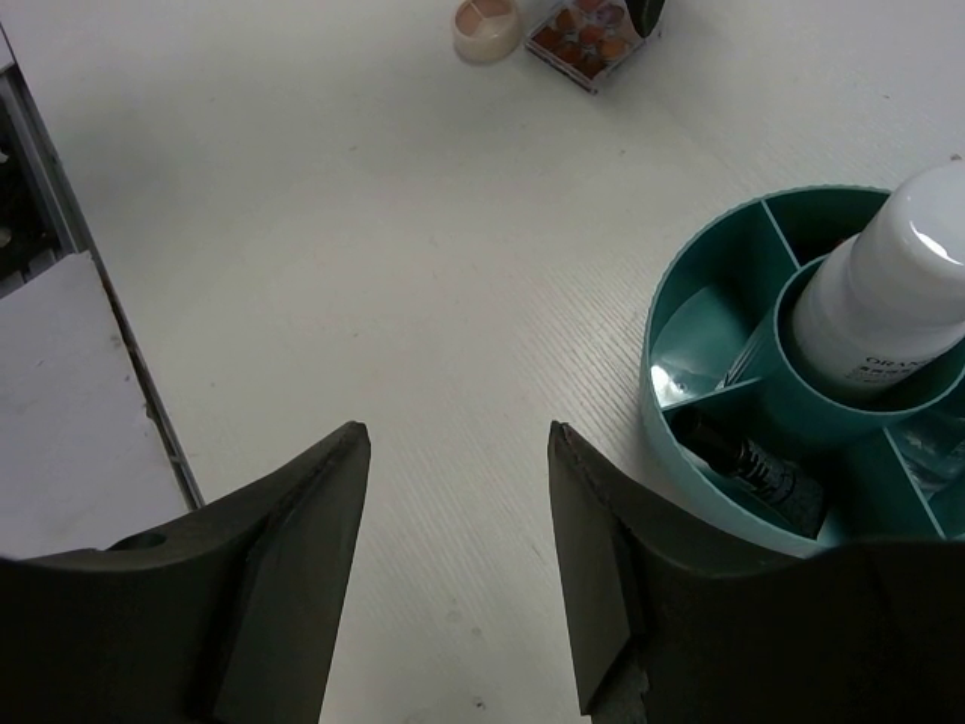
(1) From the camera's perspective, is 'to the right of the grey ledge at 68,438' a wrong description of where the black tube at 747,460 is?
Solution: no
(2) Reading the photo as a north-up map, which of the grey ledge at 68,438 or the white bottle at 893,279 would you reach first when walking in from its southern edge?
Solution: the grey ledge
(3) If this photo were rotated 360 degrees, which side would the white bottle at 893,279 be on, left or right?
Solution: right
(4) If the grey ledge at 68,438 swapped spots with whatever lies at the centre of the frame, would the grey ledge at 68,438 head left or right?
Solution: right
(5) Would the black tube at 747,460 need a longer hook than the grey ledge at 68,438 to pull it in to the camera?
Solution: no
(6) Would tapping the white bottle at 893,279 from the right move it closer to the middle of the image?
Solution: yes
